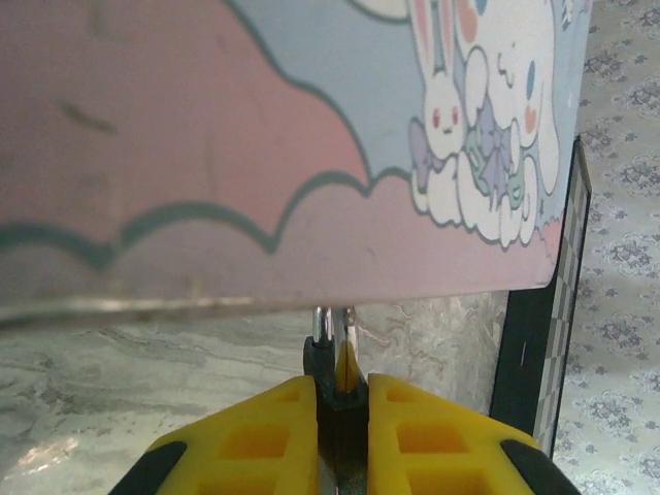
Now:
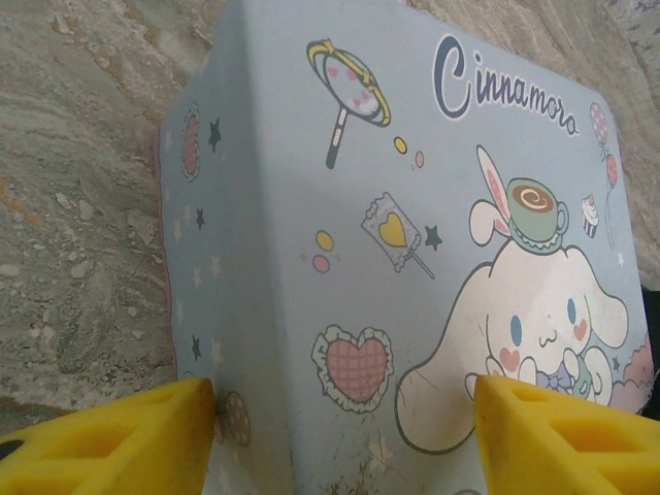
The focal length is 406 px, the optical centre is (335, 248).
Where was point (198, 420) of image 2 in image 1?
on the gripper
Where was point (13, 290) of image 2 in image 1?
out of view
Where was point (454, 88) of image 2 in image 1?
out of view
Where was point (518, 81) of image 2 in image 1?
out of view
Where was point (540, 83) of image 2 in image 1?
out of view
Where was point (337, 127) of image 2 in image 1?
out of view
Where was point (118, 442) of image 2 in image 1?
on the gripper
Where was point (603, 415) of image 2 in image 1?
on the gripper
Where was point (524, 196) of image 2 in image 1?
out of view
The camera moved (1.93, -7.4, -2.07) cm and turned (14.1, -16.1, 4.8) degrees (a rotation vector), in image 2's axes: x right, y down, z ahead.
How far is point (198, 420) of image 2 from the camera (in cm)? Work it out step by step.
Same point in image 1: it moves with the camera, so can't triangulate
Depth by eye ≈ 8.5 cm
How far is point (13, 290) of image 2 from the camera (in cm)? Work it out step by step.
Same point in image 1: out of view, so can't triangulate
Depth by eye ≈ 10.3 cm
